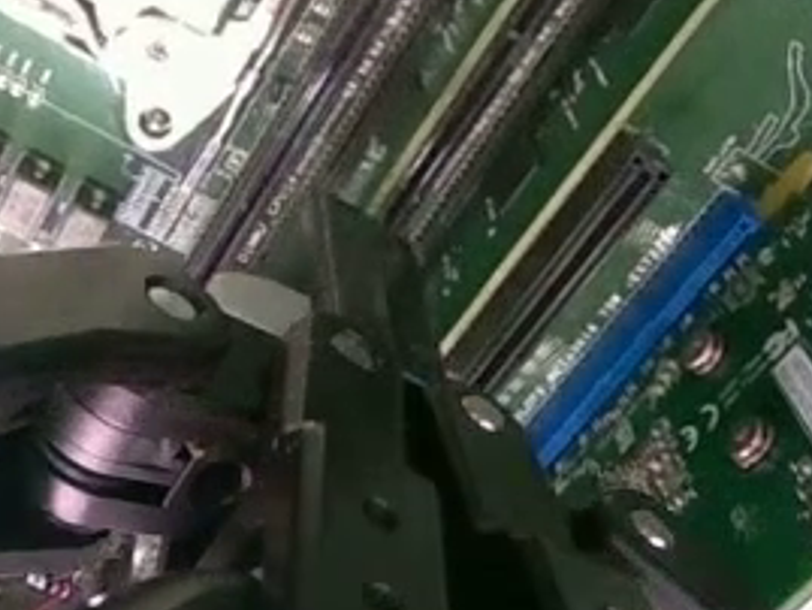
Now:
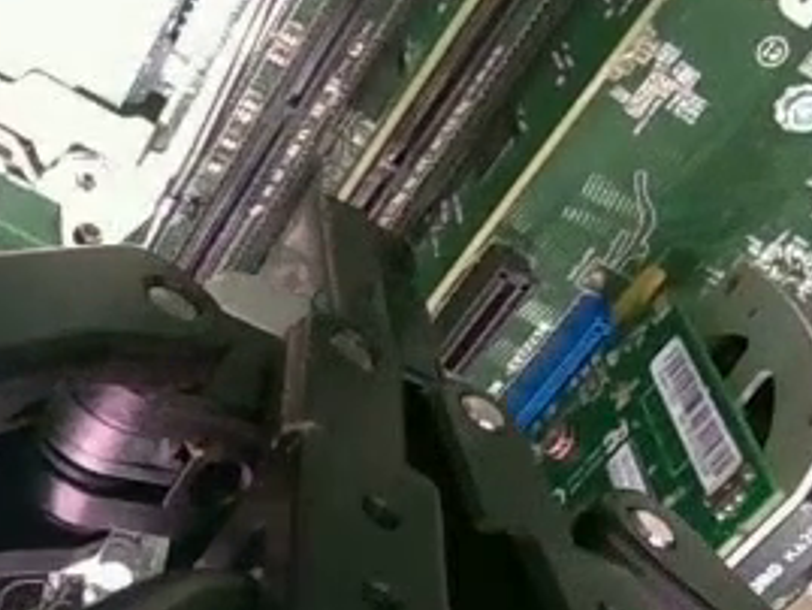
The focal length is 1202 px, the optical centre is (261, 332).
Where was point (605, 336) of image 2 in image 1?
[753, 234]
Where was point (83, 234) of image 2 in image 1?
[148, 120]
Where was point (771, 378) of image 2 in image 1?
out of view
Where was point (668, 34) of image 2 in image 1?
out of view
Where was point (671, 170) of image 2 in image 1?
out of view
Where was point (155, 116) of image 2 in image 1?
out of view
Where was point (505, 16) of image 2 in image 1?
out of view
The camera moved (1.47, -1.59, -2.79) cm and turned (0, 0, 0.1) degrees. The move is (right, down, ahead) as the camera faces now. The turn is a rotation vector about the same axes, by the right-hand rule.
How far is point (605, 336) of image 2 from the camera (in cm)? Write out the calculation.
Match in image 1: (753, 234)
Lens distortion: small
With the camera's turn undone = (753, 234) rotated by (0, 0, -0.1) degrees = (753, 233)
Parallax in x = 753 - 605 = 148 px
Pixels from centre = 753 - 261 = 492 px
Depth = (focal length * move right - pixels from centre * move ahead) / parallax = (1202 * 1.47 - 492 * (-2.79)) / 148 = (1766.94 - (-1372.68)) / 148 = 3139.62 / 148 = 21.2 cm
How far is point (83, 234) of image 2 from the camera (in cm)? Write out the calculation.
Match in image 1: (148, 120)
Lens distortion: small
With the camera's turn undone = (148, 120) rotated by (0, 0, -0.1) degrees = (148, 120)
Parallax in y = 120 - 234 = -114 px
Pixels from centre = 120 - 332 = -212 px
Depth = (focal length * move down - pixels from centre * move ahead) / parallax = (1202 * (-1.59) - (-212) * (-2.79)) / (-114) = (-1911.18 - 591.48) / (-114) = -2502.66 / (-114) = 22.0 cm
